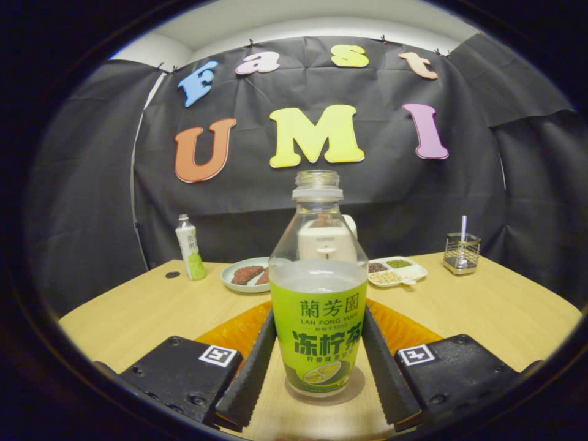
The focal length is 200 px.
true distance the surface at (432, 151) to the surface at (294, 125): 53.6 centimeters
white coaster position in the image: Not in the image
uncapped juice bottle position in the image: (318, 294)
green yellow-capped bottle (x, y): Not visible
